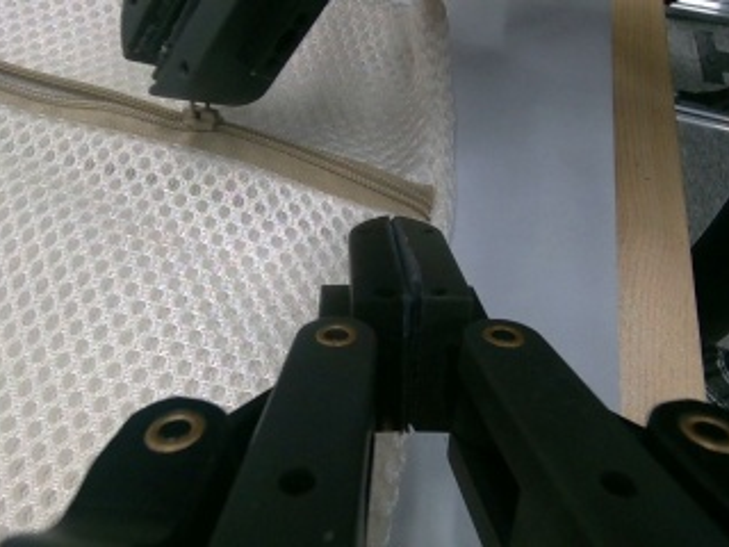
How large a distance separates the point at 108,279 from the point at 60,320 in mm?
12

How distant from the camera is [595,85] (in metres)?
0.153

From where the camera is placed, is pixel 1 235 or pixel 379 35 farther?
pixel 379 35

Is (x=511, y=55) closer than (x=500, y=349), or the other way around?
(x=500, y=349)

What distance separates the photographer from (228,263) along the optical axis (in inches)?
4.11

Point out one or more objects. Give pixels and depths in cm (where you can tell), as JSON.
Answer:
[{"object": "zipper", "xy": [44, 96], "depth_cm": 11.9}, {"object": "slider", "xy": [203, 112]}, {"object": "bag", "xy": [44, 317], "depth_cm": 9.7}, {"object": "mat", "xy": [536, 147], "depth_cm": 13.9}]

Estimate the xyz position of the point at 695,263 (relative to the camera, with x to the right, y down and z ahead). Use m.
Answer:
(0.199, -0.006, 0.297)

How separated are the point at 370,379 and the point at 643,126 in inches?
6.44

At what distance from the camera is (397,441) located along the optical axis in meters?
0.089

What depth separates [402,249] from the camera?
0.080 metres

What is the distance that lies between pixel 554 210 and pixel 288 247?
0.070 m

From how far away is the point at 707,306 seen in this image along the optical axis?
30.7 cm

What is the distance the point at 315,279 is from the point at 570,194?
74 mm

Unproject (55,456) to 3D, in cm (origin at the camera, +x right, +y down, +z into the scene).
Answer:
(-5.5, 3.3, 8.7)

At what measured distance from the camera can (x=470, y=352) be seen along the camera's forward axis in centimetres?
6.0

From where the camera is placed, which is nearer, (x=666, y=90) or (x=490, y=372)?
(x=490, y=372)

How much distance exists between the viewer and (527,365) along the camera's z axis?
5.7cm

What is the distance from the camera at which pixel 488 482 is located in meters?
0.062
